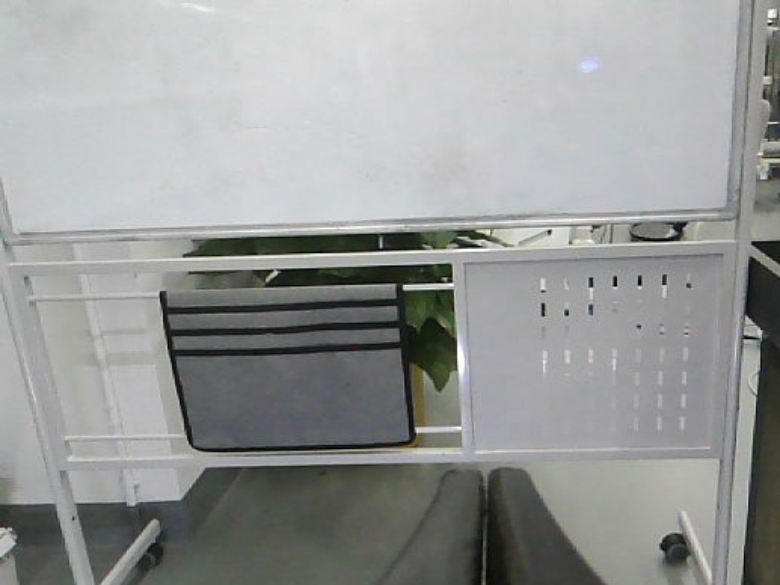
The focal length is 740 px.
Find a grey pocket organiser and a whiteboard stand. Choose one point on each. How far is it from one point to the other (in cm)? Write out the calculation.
Grey pocket organiser: at (296, 368), depth ≈ 124.5 cm
Whiteboard stand: at (619, 346), depth ≈ 122.9 cm
Gap across the image ≈ 53.7 cm
Depth gap = 124.5 - 122.9 = 1.6 cm
Straight-line distance = √(gap across the image² + depth gap²) = √(53.7² + 1.6²) = 53.7 cm
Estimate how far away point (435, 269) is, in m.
1.348
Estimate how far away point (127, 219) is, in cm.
119.2
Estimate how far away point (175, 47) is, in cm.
111.0
